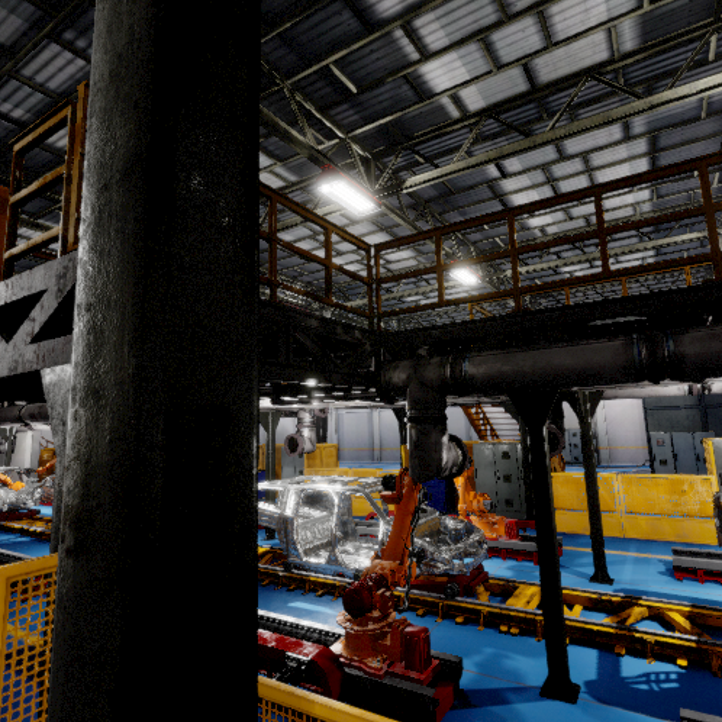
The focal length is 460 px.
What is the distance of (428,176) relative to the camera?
9.78m

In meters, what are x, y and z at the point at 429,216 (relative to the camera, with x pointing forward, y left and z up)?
(13.27, -2.02, 4.19)

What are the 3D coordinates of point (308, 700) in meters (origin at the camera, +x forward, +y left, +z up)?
(2.50, 0.27, -1.79)

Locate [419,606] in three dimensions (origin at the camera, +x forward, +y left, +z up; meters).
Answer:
(7.32, -0.93, -3.84)

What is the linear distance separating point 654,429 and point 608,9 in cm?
1591

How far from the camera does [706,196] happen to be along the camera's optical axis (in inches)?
179

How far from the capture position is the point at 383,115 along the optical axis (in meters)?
9.41

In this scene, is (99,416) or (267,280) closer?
(99,416)

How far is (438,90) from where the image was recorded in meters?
8.71

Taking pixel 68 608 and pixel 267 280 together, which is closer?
pixel 68 608

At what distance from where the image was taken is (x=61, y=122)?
12.6 feet

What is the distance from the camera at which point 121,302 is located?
1.38 metres

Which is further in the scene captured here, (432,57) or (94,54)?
(432,57)

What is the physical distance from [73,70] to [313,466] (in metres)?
13.1

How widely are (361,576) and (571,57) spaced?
29.7 ft

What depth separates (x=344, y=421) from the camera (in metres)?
38.2

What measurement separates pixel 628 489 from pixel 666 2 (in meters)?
9.83

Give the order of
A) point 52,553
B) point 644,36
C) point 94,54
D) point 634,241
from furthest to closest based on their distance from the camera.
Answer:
point 634,241 → point 644,36 → point 52,553 → point 94,54

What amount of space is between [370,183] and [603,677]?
9686mm

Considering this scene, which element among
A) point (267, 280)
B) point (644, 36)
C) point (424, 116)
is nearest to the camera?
point (267, 280)

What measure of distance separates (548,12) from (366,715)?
29.8 ft

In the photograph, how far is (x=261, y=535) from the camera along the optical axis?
1311 cm

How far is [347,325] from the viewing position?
5.84 metres
